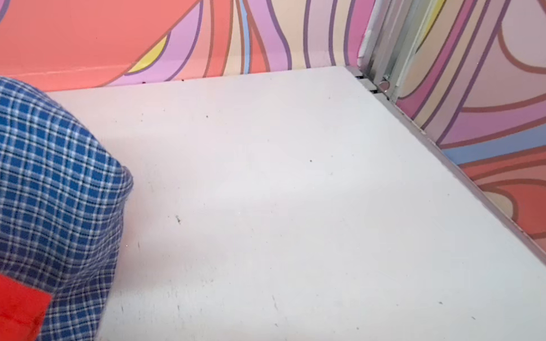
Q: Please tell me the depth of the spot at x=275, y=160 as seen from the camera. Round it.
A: Relative to the camera, the spot at x=275, y=160 sits at a depth of 0.31 m.
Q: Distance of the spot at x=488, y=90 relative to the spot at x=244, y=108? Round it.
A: Measured point to point, the spot at x=244, y=108 and the spot at x=488, y=90 are 0.20 m apart.
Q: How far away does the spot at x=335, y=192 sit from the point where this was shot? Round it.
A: The camera is separated from the spot at x=335, y=192 by 0.29 m.
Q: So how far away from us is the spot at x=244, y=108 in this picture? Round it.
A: From the lens, the spot at x=244, y=108 is about 0.36 m away.
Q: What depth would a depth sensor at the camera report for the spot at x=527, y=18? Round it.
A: From where the picture was taken, the spot at x=527, y=18 is about 0.36 m away.
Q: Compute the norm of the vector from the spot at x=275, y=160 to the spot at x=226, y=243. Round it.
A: Measured in 3D, the distance from the spot at x=275, y=160 to the spot at x=226, y=243 is 0.09 m.
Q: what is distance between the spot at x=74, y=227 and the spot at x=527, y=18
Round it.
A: The segment joining the spot at x=74, y=227 and the spot at x=527, y=18 has a length of 0.36 m.
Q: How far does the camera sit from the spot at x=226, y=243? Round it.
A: The depth of the spot at x=226, y=243 is 0.24 m.
